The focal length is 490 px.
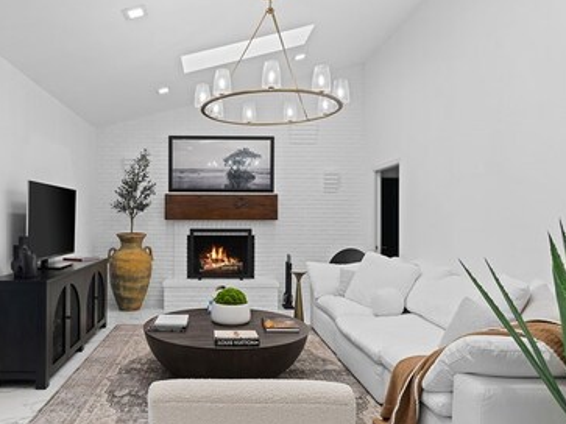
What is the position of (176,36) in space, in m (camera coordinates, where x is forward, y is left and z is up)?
(3.99, 0.89, 1.46)

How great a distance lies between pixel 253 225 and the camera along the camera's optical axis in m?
6.52

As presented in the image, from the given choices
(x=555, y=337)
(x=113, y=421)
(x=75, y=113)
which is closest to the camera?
(x=555, y=337)

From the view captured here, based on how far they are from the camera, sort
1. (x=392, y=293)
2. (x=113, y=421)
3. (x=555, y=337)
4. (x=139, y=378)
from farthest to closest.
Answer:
(x=392, y=293)
(x=139, y=378)
(x=113, y=421)
(x=555, y=337)

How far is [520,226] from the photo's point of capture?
3371mm

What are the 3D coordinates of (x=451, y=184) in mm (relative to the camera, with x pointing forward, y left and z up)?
(4260, -1370, 224)

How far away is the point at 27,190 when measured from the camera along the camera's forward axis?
3.87 meters

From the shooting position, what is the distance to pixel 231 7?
12.3 ft

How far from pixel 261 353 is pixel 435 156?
2.54 m

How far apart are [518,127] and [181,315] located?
2662mm

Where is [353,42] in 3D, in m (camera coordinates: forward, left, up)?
(5.67, -0.76, 1.91)

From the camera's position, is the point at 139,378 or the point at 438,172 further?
the point at 438,172

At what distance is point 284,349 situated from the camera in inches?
120

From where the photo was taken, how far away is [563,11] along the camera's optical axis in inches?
119

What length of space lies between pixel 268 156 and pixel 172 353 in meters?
3.94

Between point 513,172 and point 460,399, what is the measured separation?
6.03 ft

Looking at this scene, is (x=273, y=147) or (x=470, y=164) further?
(x=273, y=147)

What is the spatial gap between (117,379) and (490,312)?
2.48 metres

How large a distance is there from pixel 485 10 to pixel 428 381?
278cm

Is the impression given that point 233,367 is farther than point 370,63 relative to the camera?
No

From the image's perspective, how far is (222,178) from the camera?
6.43 m

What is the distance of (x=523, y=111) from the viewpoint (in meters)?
3.36

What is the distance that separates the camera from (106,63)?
414 cm
